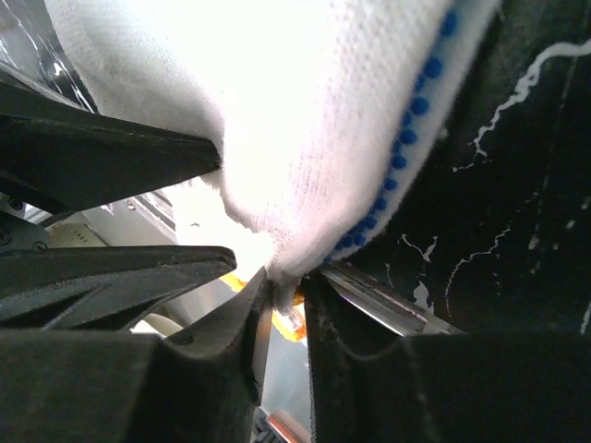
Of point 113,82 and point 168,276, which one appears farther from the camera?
point 113,82

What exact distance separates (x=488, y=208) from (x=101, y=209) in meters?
0.451

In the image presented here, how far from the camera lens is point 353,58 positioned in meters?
0.064

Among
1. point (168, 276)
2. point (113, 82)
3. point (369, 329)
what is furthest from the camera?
point (113, 82)

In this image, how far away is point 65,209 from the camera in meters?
0.138

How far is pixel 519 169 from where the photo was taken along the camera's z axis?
65mm

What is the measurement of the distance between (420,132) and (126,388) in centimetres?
6.6

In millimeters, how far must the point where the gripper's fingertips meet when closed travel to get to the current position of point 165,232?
165

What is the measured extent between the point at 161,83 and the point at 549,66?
0.100 m

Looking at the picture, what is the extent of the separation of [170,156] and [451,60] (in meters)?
0.090

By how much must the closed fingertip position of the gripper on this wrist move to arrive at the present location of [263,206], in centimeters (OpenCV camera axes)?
(-0.7, -2.5, -4.7)

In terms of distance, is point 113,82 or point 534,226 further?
point 113,82

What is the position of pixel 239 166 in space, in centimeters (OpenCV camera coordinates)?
(-1.6, -1.6, 9.9)

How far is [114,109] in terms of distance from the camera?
0.447ft

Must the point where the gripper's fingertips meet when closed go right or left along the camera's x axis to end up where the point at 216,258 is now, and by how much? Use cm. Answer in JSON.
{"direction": "left", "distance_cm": 2.1}

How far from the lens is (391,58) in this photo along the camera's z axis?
0.061m

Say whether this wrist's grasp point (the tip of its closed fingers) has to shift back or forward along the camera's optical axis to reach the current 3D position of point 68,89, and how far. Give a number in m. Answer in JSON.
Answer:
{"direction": "forward", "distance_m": 0.083}

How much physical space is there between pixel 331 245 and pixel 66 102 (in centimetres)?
25.7

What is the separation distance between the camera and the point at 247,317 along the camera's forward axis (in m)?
0.088

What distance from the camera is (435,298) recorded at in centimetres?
10.6

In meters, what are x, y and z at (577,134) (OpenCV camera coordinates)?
(0.044, -0.014, 0.056)

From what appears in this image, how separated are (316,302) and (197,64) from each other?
71 mm

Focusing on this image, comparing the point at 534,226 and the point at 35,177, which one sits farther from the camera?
the point at 35,177

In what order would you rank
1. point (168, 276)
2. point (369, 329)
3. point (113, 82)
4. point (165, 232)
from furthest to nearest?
point (165, 232)
point (113, 82)
point (168, 276)
point (369, 329)

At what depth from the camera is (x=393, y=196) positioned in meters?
0.087

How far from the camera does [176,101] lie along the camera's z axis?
112 millimetres

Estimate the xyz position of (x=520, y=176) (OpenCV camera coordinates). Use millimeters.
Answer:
(41, -9, 66)
